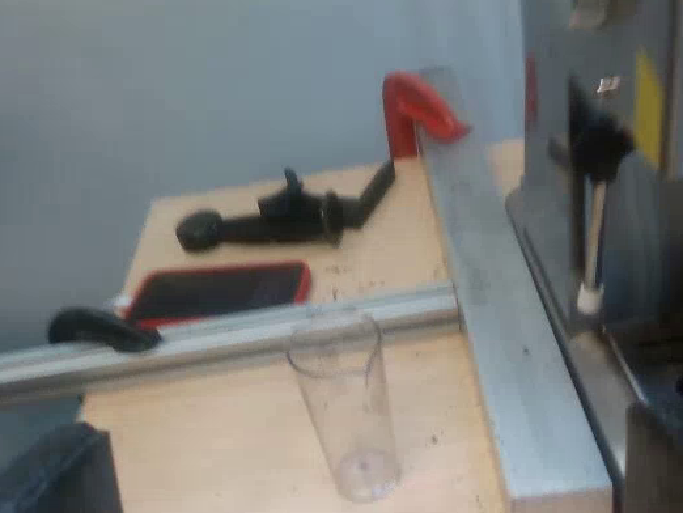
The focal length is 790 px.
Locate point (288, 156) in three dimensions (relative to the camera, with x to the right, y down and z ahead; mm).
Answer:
(-66, -124, 989)

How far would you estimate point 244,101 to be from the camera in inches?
37.55

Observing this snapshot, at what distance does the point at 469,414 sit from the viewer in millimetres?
509

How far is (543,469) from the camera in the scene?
0.405 meters

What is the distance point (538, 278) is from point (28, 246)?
0.751 metres

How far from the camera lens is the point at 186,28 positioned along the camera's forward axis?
0.905 m

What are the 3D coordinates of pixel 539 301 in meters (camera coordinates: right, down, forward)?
(0.128, 0.029, 0.514)

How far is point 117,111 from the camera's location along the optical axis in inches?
37.68

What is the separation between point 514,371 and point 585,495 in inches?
3.57

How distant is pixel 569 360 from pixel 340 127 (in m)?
0.570

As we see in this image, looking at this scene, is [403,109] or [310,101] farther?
[310,101]

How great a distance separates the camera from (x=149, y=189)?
1.004 metres

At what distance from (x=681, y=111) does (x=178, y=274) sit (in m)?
0.468

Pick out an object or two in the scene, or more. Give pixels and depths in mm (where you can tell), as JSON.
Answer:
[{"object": "red clamp", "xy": [418, 106], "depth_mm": 727}, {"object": "measuring glass", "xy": [346, 406]}, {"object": "table", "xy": [215, 503], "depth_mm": 485}]

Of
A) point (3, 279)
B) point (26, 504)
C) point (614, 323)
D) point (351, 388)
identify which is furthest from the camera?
point (3, 279)

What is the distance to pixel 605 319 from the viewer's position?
1.550 ft

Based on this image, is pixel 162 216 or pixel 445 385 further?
pixel 162 216

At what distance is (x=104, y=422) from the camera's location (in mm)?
563
